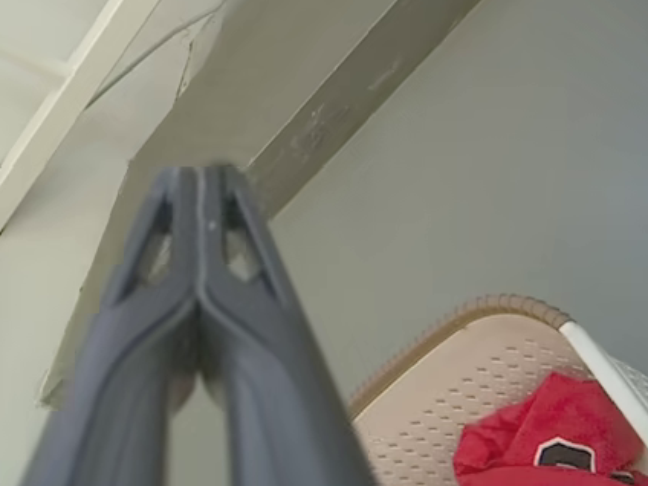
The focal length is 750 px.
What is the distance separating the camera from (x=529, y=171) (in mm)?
623

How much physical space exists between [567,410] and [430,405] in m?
0.077

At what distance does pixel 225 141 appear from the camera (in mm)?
852

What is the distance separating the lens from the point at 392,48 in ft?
2.388

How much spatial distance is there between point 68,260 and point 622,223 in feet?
2.380

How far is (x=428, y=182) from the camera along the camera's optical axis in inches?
27.51

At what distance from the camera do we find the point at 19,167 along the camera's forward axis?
0.876 metres

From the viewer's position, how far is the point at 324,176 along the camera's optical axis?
0.805m

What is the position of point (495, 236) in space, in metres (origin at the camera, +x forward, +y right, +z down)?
(0.629, 0.131, -0.008)

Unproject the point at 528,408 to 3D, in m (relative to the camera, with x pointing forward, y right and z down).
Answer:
(0.499, 0.118, 0.096)

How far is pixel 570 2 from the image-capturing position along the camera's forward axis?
63.4 cm

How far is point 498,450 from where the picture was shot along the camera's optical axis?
1.681 ft

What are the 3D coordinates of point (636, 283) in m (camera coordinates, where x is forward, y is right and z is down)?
(0.538, 0.198, 0.023)

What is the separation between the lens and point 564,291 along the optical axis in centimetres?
57.4
